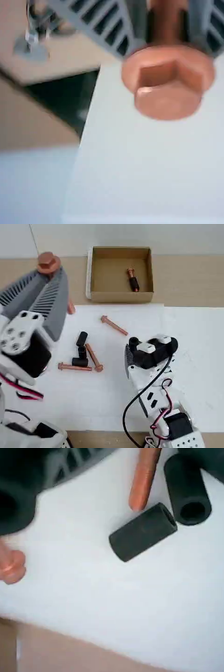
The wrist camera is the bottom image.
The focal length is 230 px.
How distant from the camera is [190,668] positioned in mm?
205

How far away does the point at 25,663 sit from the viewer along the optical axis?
0.209 meters

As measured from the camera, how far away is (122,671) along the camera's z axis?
0.669ft

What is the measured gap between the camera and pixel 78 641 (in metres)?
0.210

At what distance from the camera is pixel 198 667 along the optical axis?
20.5 cm

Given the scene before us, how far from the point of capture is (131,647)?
213 mm
